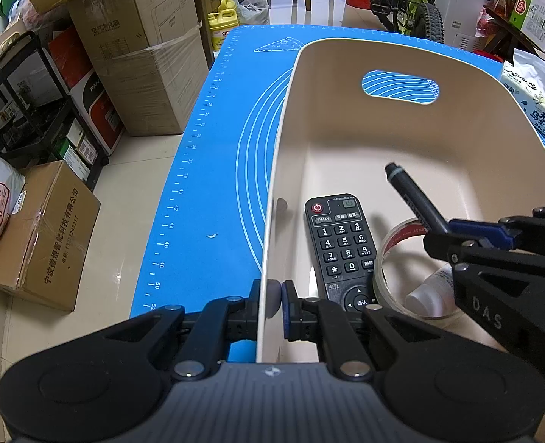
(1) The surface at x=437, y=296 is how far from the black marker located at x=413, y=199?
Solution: 0.064 meters.
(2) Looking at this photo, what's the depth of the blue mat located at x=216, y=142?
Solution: 0.303 meters.
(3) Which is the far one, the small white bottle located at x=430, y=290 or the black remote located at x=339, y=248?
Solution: The black remote.
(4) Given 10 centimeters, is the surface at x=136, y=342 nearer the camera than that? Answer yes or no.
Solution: Yes.
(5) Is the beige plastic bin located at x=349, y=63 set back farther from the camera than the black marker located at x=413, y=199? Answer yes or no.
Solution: Yes.
